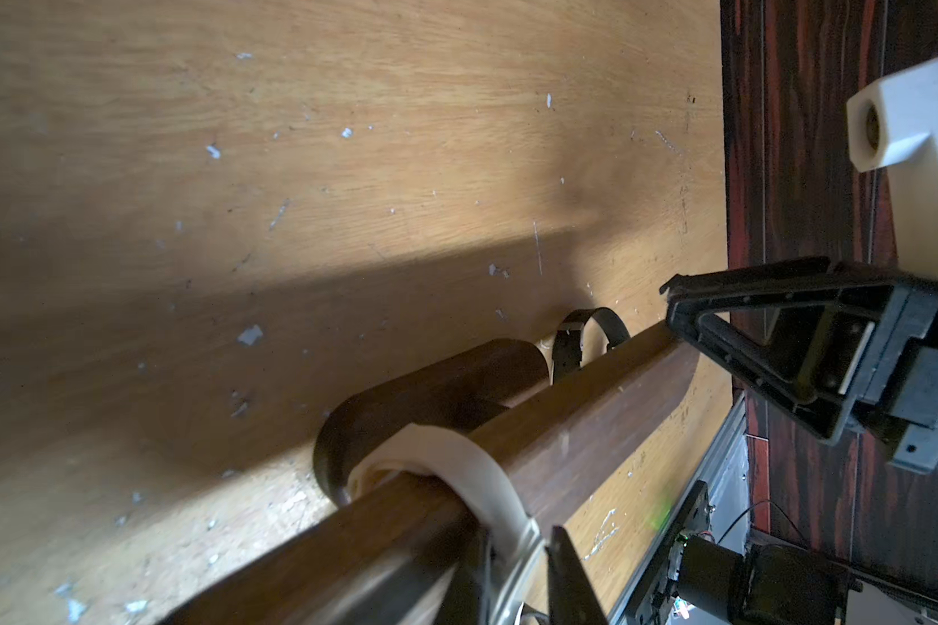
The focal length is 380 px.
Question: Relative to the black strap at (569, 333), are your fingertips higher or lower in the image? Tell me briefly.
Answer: The fingertips are lower in the image.

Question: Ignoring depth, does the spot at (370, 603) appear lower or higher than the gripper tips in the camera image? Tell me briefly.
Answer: In the camera image, the spot at (370, 603) appears lower than the gripper tips.

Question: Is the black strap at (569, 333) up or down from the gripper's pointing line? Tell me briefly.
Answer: It's down in the gripper's frame.

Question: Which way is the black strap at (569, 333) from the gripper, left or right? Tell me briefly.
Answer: My answer: right.

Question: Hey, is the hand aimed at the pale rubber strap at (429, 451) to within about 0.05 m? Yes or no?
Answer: yes

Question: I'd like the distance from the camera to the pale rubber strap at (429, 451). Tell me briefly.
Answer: Looks like 0.095 m.

